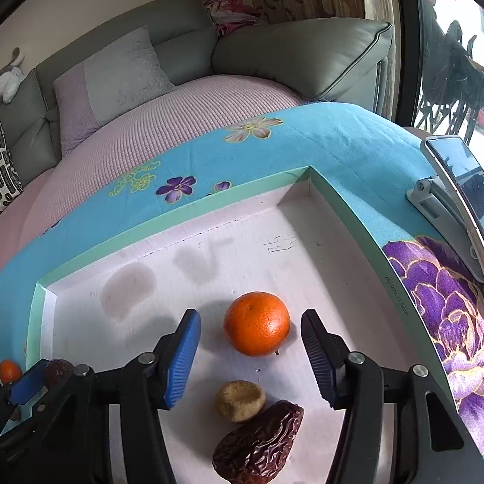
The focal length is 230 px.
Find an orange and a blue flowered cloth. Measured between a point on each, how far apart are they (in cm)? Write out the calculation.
Orange: at (257, 319), depth ≈ 11.0 cm
Blue flowered cloth: at (371, 160), depth ≈ 20.3 cm
Offset in the image plane ≈ 18.3 cm
Depth offset = 20.3 − 11.0 = 9.3 cm
Total distance = √(offset in the image plane² + depth offset²) = √(18.3² + 9.3²) = 20.5 cm
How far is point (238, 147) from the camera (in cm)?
25.6
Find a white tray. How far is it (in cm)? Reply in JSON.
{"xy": [282, 242], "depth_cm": 16.7}
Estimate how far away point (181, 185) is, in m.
0.235
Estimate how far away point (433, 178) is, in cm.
15.4
